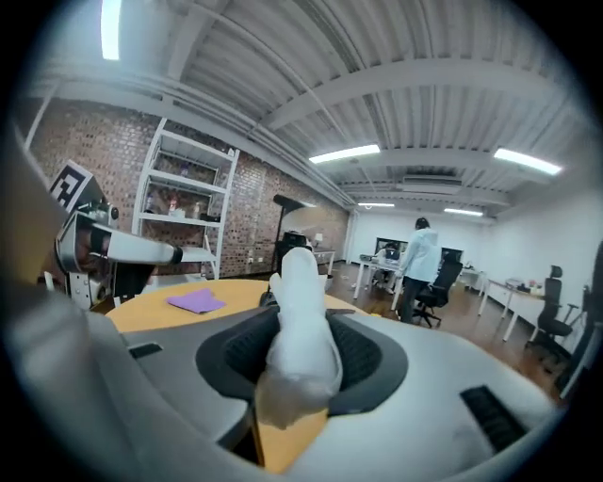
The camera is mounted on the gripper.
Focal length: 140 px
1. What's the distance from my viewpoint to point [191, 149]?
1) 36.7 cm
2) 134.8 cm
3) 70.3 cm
2
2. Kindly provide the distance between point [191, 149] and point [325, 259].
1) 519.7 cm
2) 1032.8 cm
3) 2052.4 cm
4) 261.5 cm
1
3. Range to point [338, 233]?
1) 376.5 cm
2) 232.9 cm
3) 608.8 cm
3
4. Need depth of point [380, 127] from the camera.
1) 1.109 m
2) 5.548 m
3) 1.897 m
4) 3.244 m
3
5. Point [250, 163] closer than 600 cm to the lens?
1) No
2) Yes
2
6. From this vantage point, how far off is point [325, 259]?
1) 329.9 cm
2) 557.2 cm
2
